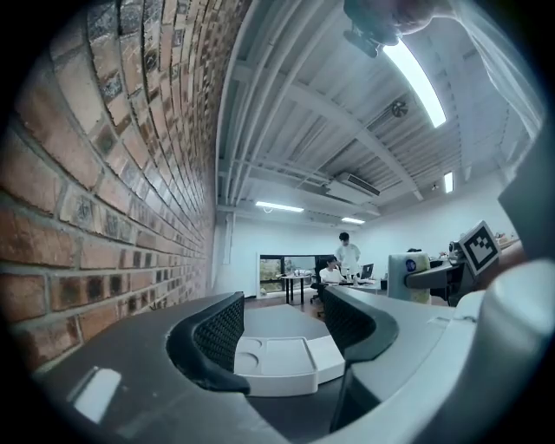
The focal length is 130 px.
**Question:** how far is it the spot at (x=293, y=316) to the spot at (x=396, y=204)
Answer in m. No need to be exact. Number only.
**Answer:** 4.6

**Question:** Report the point-to-point distance between the spot at (x=303, y=270) and the spot at (x=217, y=140). Answer in m. No need to be exact. Number only.
**Answer:** 3.4

**Question:** Does the spot at (x=293, y=316) appear closer to the camera than the spot at (x=381, y=245) in this picture?
**Answer:** Yes

**Question:** Depth reading at the spot at (x=239, y=259)? Answer in m. No need to be exact. Number only.
**Answer:** 3.6

**Question:** What is the depth value of the spot at (x=378, y=255)? Answer in m. No need to be exact. Number only.
**Answer:** 3.6

